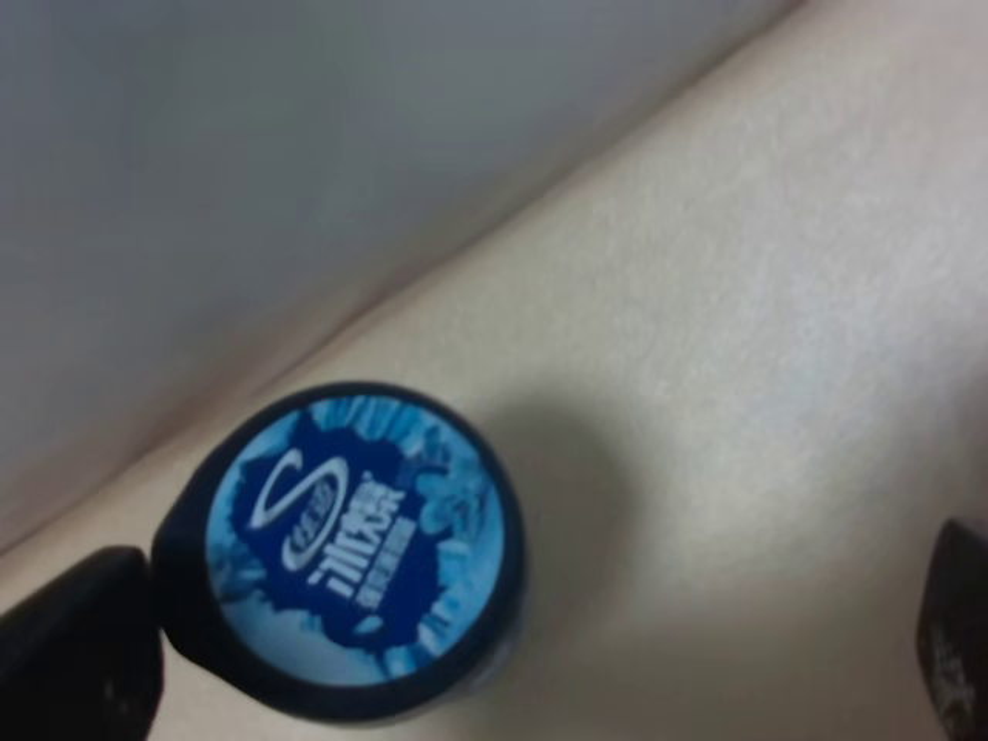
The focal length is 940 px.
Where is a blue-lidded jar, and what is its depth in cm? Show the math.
Location: (337, 556)
Edges: (205, 462), (497, 647)
Span in the image = √((497 − 205)² + (647 − 462)²) = 346 px
Physical span ≈ 4.8 cm
Depth = focal length × physical span / span in the image = 940 × 4.8 / 346 = 13.0 cm
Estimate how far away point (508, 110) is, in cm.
23.6
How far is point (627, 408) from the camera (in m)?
0.230
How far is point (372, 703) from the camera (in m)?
0.121
